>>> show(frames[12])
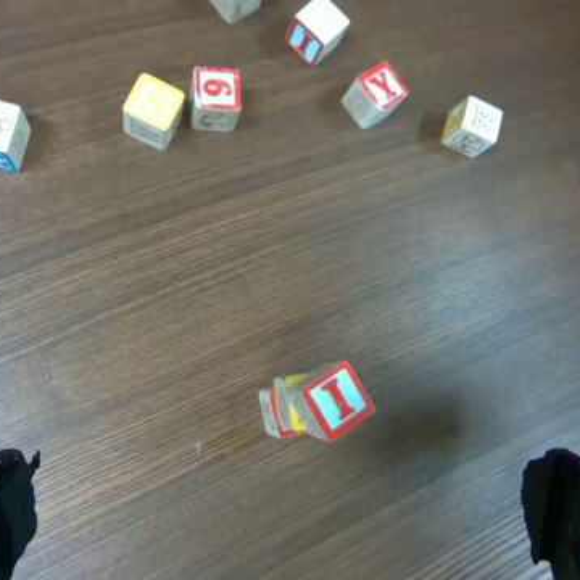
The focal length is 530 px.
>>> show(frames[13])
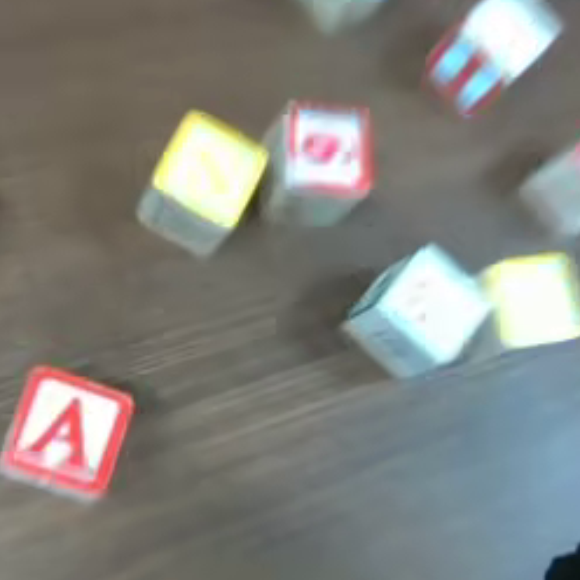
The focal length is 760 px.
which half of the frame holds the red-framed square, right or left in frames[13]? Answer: left
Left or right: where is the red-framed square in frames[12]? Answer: left
